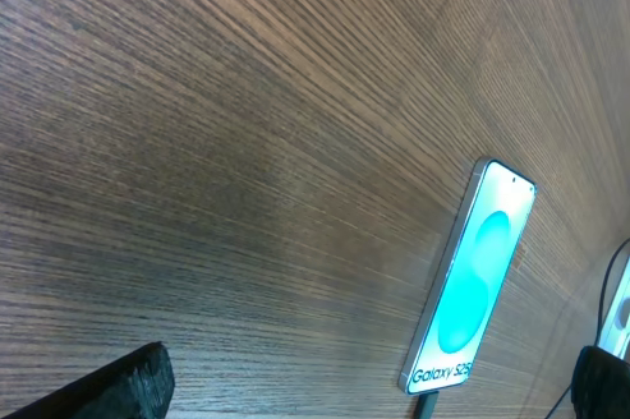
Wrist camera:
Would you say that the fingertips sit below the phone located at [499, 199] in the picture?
yes
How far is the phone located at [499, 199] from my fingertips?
roughly 18 cm
